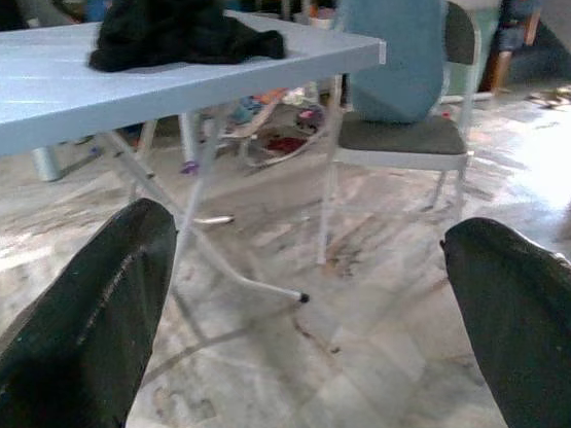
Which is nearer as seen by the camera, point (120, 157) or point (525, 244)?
point (525, 244)

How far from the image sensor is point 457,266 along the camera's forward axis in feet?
0.323

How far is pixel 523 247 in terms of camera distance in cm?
8.2

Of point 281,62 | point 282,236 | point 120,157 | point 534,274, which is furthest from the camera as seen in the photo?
point 282,236

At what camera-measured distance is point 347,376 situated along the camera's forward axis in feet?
3.214

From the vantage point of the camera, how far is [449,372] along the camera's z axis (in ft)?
3.238

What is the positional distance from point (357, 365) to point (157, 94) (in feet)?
2.519

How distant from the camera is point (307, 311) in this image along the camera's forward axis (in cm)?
113.7

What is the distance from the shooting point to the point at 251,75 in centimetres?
61.3

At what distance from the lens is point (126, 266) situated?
0.071 m

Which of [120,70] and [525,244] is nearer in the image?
[525,244]

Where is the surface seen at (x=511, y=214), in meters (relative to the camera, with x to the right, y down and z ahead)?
(0.818, 0.002, 1.530)

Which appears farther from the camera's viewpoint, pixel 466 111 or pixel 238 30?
pixel 466 111

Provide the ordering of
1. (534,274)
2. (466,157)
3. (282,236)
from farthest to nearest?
1. (282,236)
2. (466,157)
3. (534,274)

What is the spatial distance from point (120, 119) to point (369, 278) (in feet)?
2.945

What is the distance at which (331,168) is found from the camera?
1.233m

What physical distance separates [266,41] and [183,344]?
2.475 feet

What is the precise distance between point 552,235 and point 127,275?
1.646 metres

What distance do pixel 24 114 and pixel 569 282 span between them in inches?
22.21

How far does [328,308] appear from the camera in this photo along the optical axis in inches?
45.17

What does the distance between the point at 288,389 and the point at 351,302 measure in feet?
1.025

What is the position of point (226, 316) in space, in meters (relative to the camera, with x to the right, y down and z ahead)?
(-0.159, 0.276, 1.123)

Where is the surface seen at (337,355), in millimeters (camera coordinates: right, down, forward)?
(127, 345, 1022)
